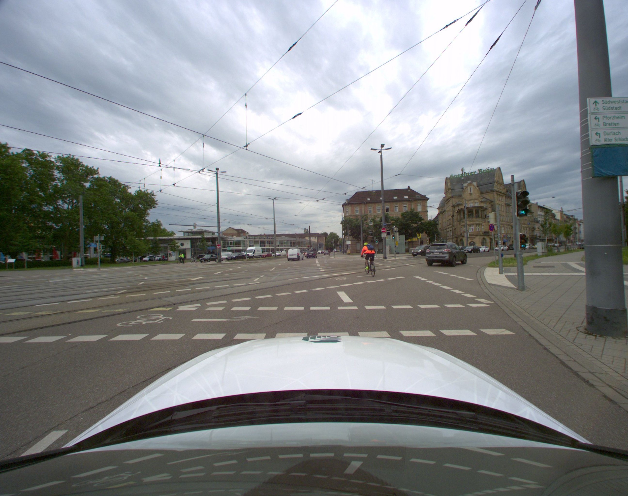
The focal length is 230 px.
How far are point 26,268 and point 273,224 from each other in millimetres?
38980

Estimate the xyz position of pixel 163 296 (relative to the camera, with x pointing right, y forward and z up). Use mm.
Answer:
(-5142, 7799, -1628)

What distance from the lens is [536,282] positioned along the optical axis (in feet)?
28.4

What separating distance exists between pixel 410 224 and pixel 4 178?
234 feet

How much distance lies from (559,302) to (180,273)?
20.5 metres

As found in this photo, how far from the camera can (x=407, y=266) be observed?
57.4ft

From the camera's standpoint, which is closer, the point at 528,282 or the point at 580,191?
the point at 580,191

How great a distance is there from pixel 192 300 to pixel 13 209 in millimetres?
49811

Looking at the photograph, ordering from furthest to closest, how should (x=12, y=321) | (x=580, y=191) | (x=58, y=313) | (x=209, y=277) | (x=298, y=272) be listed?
1. (x=298, y=272)
2. (x=209, y=277)
3. (x=58, y=313)
4. (x=12, y=321)
5. (x=580, y=191)

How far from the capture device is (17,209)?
3493cm

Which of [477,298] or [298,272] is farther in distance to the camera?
[298,272]

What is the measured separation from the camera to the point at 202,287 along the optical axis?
31.3 feet

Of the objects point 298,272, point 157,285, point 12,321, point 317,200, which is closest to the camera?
point 12,321

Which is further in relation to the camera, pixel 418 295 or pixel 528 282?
pixel 528 282

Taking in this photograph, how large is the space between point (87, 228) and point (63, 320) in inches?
2012

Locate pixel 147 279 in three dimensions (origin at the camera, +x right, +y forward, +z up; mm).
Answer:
(-10257, 14068, -1928)

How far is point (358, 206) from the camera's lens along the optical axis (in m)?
72.0

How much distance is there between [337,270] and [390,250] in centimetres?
3873

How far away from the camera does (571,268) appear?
11.9 meters

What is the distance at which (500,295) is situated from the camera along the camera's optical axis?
22.8 feet

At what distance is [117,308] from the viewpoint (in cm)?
610

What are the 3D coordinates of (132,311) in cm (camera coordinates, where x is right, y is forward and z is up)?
(-453, 571, -156)

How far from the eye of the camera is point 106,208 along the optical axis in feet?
144
